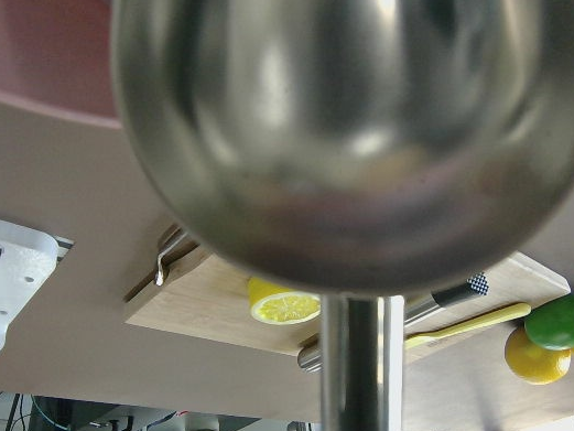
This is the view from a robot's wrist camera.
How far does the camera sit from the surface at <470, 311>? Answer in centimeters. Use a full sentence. The camera is separated from the surface at <470, 311> by 47.2 cm.
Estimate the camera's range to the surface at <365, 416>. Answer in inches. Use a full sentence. The z-distance from the camera to the surface at <365, 416> is 3.7 in.
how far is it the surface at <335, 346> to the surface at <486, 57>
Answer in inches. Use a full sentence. From the surface at <335, 346> to the surface at <486, 57> it is 3.1 in.
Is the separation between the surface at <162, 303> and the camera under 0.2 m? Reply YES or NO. NO
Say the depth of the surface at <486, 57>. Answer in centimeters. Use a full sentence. The surface at <486, 57> has a depth from the camera of 12.1 cm.
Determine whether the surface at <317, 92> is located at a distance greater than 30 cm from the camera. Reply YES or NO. NO
